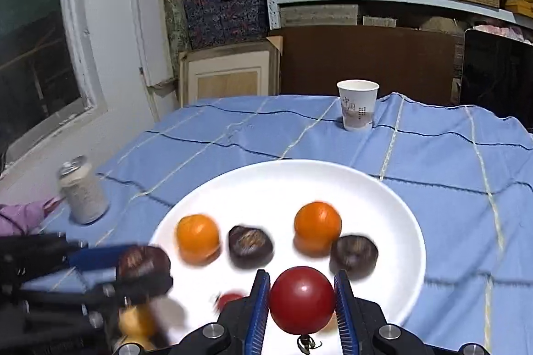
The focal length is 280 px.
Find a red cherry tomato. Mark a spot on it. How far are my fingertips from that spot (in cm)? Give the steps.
Where the fingertips would meet: at (305, 285), depth ≈ 12.9 cm
Red cherry tomato: at (302, 298), depth ≈ 11.1 cm
Ahead = object depth - fingertip depth = 11.1 - 12.9 = -1.8 cm
Right of the fingertips ≈ -0.1 cm
Down from the fingertips ≈ 0.1 cm
Total distance = sqrt(ahead^2 + right^2 + down^2) = sqrt((-1.8)^2 + (-0.1)^2 + 0.1^2) = 1.8 cm
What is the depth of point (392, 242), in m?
0.257
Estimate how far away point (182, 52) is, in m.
1.400
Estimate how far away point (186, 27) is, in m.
1.392
